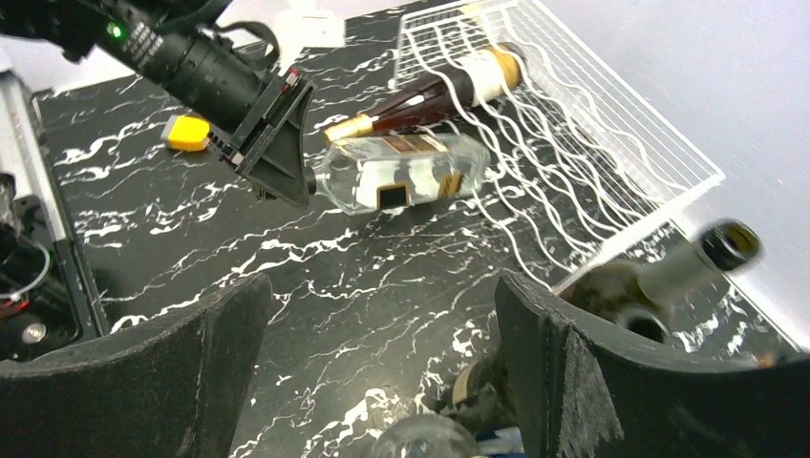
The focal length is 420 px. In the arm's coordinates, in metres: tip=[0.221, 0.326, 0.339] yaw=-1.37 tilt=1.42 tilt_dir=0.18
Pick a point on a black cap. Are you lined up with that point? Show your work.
Black cap: pixel (730, 243)
Spot straight below the gripper: (355, 413)
Error right in the picture ≈ 0.193 m
Error up in the picture ≈ 0.046 m
Picture right, in the arm's axes = (cos(yaw), sin(yaw)) = (cos(-1.37), sin(-1.37)) = (0.199, -0.980)
Picture up, in the arm's axes = (-sin(yaw), cos(yaw)) = (0.980, 0.199)
Move = error right × picture right + error up × picture up = 0.193 × (0.199, -0.980) + 0.046 × (0.980, 0.199) = (0.083, -0.180) m
New position = tip + move = (0.221, 0.326) + (0.083, -0.180) = (0.304, 0.146) m
Length of the move = √(0.083² + (-0.180)²) = 0.198 m
Lined up (within 0.02 m)? 0.198 ≥ 0.02, so no
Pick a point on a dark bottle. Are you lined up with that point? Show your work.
Dark bottle: pixel (626, 291)
Spot straight below the gripper: (355, 413)
Error right in the picture ≈ 0.182 m
Error up in the picture ≈ 0.052 m
Picture right, in the arm's axes = (cos(yaw), sin(yaw)) = (cos(-1.37), sin(-1.37)) = (0.199, -0.980)
Picture up, in the arm's axes = (-sin(yaw), cos(yaw)) = (0.980, 0.199)
Move = error right × picture right + error up × picture up = 0.182 × (0.199, -0.980) + 0.052 × (0.980, 0.199) = (0.087, -0.168) m
New position = tip + move = (0.221, 0.326) + (0.087, -0.168) = (0.308, 0.158) m
Length of the move = √(0.087² + (-0.168)²) = 0.189 m
Lined up (within 0.02 m)? 0.189 ≥ 0.02, so no
